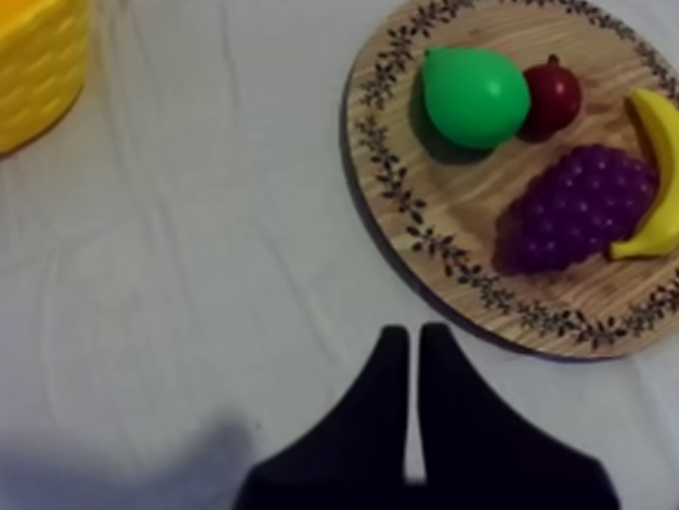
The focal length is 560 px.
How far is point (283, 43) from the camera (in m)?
0.403
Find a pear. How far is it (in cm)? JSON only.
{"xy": [474, 82], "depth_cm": 34.8}
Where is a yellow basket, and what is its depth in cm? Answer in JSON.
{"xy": [2, 91], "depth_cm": 26.0}
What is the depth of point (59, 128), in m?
0.341
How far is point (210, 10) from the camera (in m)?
0.402
